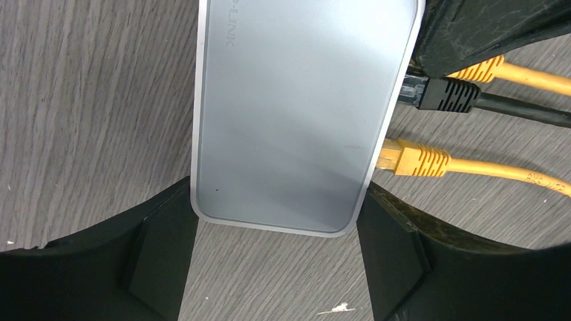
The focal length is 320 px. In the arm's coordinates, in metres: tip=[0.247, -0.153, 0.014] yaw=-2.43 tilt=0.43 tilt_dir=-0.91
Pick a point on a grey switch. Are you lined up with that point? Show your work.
Grey switch: pixel (301, 98)
Where the gripper would land: (274, 183)
Gap right in the picture ≈ 0.009 m
Gap up in the picture ≈ 0.047 m
Picture right, in the arm's axes = (cos(yaw), sin(yaw)) = (cos(-2.43), sin(-2.43)) = (-0.757, -0.653)
Picture up, in the arm's axes = (-sin(yaw), cos(yaw)) = (0.653, -0.757)
Move = gap right * picture right + gap up * picture up = 0.009 * (-0.757, -0.653) + 0.047 * (0.653, -0.757) = (0.024, -0.041) m
New position = tip + move = (0.247, -0.153) + (0.024, -0.041) = (0.271, -0.194) m
Distance to move = sqrt(0.024^2 + (-0.041)^2) = 0.048 m
Lined up (within 0.02 m)? 0.048 >= 0.02, so no
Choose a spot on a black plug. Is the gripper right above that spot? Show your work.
Black plug: pixel (450, 96)
Where the gripper would land: (274, 183)
Gap right in the picture ≈ 0.068 m
Gap up in the picture ≈ 0.045 m
Picture right, in the arm's axes = (cos(yaw), sin(yaw)) = (cos(-2.43), sin(-2.43)) = (-0.757, -0.653)
Picture up, in the arm's axes = (-sin(yaw), cos(yaw)) = (0.653, -0.757)
Move = gap right * picture right + gap up * picture up = 0.068 * (-0.757, -0.653) + 0.045 * (0.653, -0.757) = (-0.022, -0.078) m
New position = tip + move = (0.247, -0.153) + (-0.022, -0.078) = (0.225, -0.231) m
Distance to move = sqrt((-0.022)^2 + (-0.078)^2) = 0.081 m
Lined up (within 0.02 m)? 0.081 >= 0.02, so no
